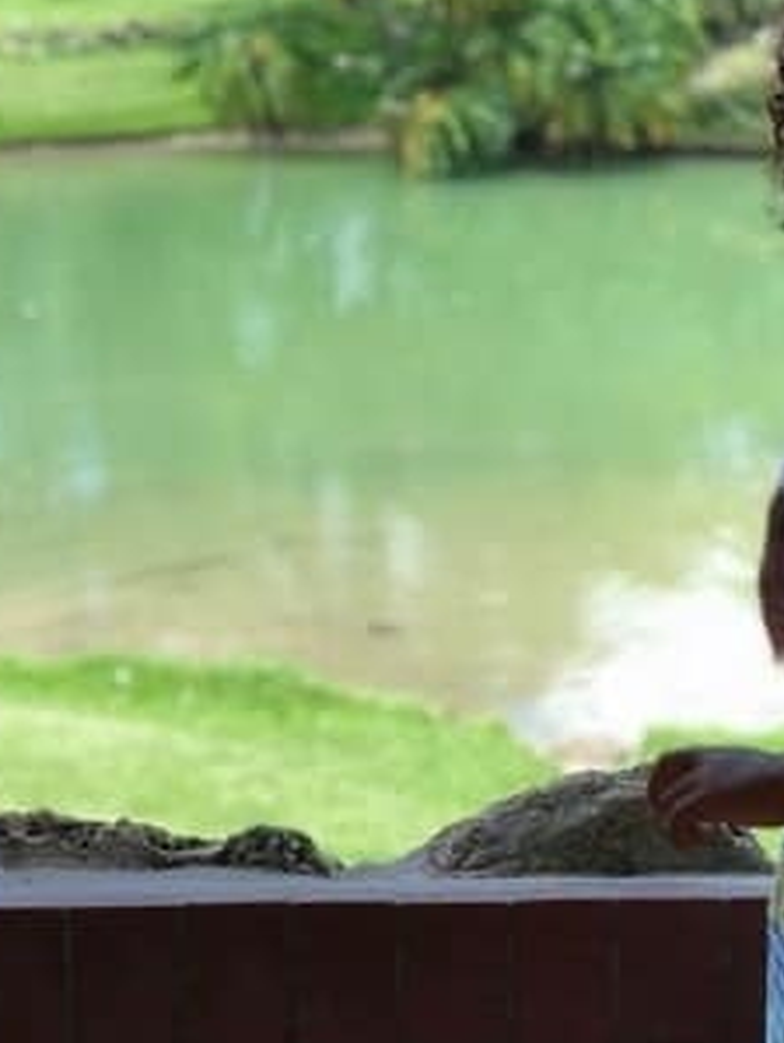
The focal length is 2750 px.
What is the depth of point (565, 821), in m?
1.645
